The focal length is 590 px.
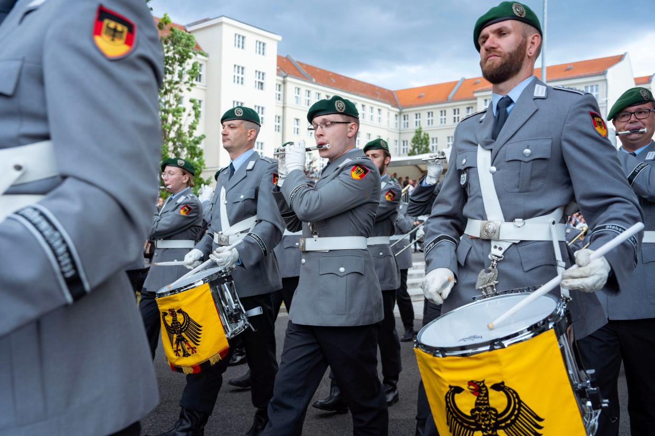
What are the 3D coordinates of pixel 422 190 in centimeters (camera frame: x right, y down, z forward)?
(73, -21, 455)

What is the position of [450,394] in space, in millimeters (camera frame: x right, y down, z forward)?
(409, 585, 1948)

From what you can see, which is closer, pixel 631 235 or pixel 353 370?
pixel 631 235

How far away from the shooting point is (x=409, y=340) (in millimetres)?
7863

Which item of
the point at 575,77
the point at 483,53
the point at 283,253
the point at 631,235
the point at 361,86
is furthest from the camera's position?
the point at 361,86

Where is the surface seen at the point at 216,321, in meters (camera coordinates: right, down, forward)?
(-0.72, 0.68, 3.83)

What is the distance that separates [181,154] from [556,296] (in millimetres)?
17549

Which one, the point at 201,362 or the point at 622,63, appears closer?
the point at 201,362

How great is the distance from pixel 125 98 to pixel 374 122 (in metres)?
68.6

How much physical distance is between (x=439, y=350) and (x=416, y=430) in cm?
248

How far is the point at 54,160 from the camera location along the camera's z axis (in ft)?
3.86

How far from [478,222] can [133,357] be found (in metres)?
1.74

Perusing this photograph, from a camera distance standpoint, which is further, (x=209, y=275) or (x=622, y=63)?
(x=622, y=63)

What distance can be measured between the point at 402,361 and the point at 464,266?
417cm

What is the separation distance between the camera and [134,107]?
1203 millimetres

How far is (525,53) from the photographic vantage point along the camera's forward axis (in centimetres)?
272

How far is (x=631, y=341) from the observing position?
3557 mm

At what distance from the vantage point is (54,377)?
120cm

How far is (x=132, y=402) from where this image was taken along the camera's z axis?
1.33m

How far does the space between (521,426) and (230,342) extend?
8.93 feet

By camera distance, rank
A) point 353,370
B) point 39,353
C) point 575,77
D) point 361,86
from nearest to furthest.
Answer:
point 39,353
point 353,370
point 575,77
point 361,86

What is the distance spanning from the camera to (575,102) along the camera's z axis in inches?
100

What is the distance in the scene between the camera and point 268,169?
4656 mm
